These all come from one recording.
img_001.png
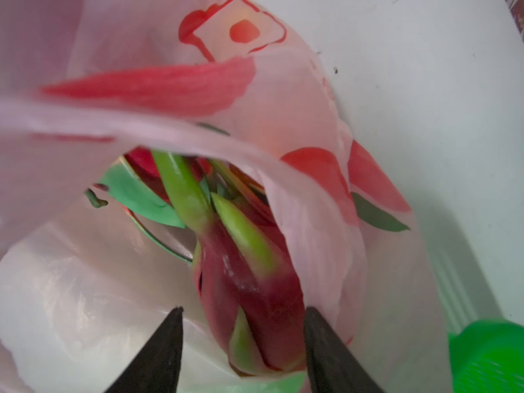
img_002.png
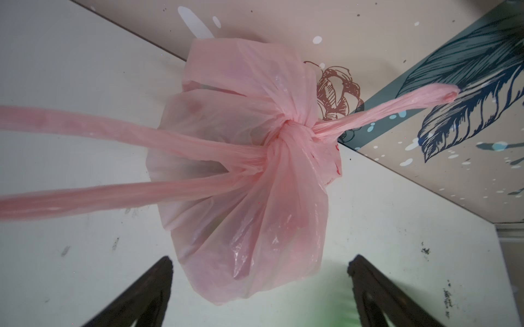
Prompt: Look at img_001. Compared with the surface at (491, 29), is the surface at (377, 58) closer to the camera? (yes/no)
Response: Yes

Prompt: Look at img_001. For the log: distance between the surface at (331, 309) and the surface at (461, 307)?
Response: My estimate is 0.275 m.

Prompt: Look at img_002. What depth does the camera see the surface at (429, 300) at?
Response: I'd say 0.350 m.

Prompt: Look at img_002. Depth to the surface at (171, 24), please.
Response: Its depth is about 0.268 m.

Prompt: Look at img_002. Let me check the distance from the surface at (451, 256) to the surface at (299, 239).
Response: I'd say 0.504 m.

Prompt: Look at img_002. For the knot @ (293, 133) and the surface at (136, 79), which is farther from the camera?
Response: Farther: the surface at (136, 79)

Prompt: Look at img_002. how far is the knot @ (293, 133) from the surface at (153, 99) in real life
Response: Around 0.214 m, point to point.

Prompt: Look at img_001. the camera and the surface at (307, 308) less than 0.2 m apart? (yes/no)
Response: Yes

